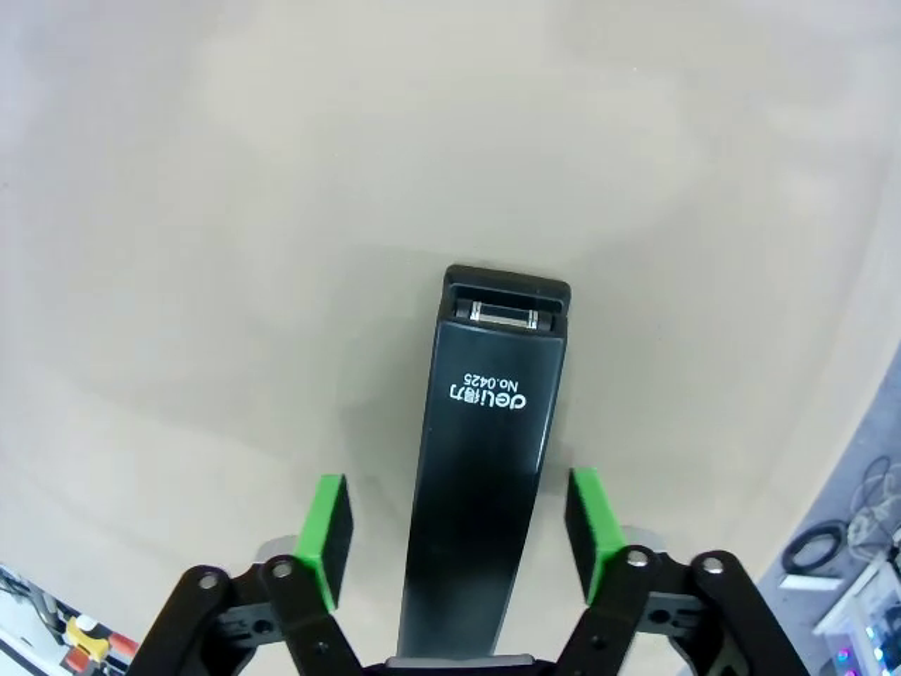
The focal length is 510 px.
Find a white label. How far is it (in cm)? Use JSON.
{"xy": [480, 390], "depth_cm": 10.6}
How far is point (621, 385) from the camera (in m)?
0.143
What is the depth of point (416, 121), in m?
0.116
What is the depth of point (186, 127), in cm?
12.3
